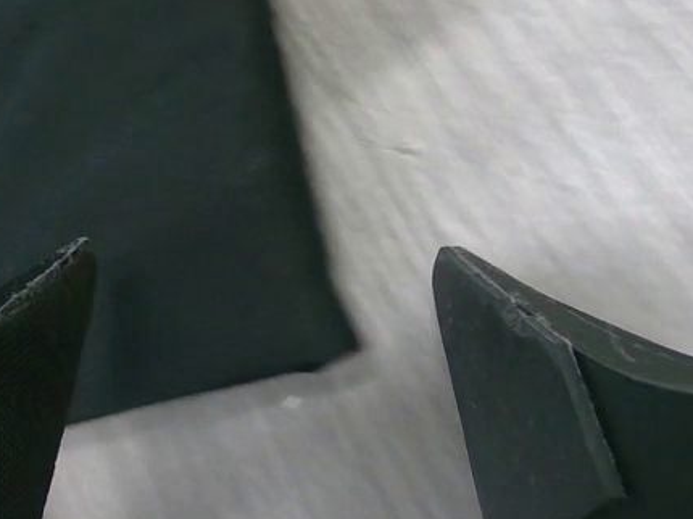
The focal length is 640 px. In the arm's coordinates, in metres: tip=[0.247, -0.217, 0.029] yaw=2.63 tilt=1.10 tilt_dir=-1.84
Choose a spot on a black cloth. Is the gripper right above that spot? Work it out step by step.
Black cloth: pixel (26, 62)
Spot straight below the gripper: (302, 259)
Offset right in the image ≈ -0.095 m
Offset up in the image ≈ 0.066 m
Image right, in the arm's axes = (cos(yaw), sin(yaw)) = (cos(2.63), sin(2.63)) = (-0.872, 0.490)
Image up, in the arm's axes = (-sin(yaw), cos(yaw)) = (-0.490, -0.872)
Move = offset right * image right + offset up * image up = -0.095 * (-0.872, 0.490) + 0.066 * (-0.490, -0.872) = (0.050, -0.104) m
New position = tip + move = (0.247, -0.217) + (0.050, -0.104) = (0.297, -0.321) m
Length of the move = sqrt(0.050^2 + (-0.104)^2) = 0.115 m
Lined up (within 0.02 m)? 0.115 >= 0.02, so no
